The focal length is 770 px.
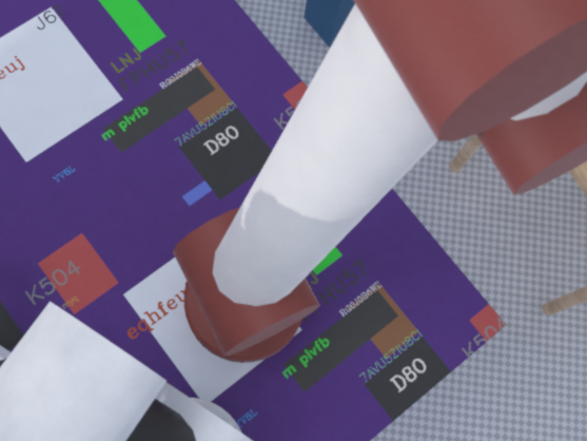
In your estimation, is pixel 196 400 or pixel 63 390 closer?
pixel 63 390

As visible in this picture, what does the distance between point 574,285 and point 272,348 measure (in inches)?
44.29

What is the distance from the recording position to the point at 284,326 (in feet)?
2.417

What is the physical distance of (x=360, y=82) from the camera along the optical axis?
0.365 m

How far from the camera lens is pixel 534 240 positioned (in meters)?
1.753

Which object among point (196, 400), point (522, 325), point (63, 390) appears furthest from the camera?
point (522, 325)

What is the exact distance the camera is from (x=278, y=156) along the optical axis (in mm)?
482

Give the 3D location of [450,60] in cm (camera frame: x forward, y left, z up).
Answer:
(28.8, -5.9, 6.0)

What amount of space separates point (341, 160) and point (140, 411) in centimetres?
21.3

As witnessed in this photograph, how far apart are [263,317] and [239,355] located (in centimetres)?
15.4

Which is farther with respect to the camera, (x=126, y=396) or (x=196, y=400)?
(x=196, y=400)

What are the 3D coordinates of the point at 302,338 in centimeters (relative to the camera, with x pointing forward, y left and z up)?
(85.5, -1.0, -12.9)

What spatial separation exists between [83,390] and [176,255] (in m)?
0.269

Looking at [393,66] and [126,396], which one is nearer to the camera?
[393,66]

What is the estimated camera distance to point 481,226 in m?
1.753

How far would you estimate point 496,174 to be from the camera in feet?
5.870

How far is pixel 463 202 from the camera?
1.765 metres

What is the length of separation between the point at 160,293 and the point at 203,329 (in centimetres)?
7.5

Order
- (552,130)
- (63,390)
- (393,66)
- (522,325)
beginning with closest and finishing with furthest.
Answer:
1. (393,66)
2. (552,130)
3. (63,390)
4. (522,325)

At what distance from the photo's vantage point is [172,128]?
0.909 m

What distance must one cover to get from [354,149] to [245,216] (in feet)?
0.589

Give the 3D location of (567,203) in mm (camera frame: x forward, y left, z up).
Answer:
(1783, -632, 40)

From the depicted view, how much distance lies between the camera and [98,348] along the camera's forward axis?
0.468m
